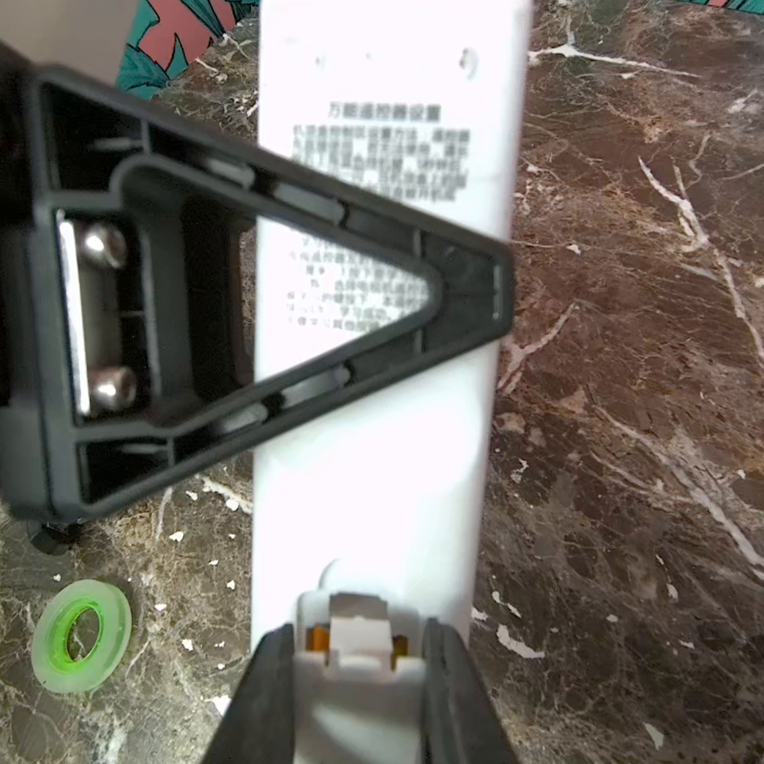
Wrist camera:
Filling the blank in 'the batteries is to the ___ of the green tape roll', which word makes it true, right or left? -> right
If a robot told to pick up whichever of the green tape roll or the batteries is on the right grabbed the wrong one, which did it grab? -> the green tape roll
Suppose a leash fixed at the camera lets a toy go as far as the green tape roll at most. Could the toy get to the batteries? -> yes
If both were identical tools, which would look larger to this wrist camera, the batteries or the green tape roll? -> the batteries
